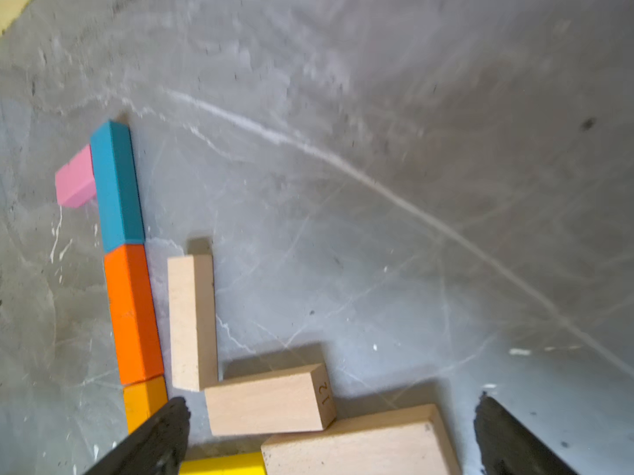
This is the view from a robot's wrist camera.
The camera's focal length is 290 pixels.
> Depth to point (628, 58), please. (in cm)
10 cm.
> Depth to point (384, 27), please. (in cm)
15 cm.
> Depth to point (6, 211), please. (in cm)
36 cm.
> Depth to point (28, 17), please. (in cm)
36 cm.
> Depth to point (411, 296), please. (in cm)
13 cm.
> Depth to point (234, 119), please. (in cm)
19 cm.
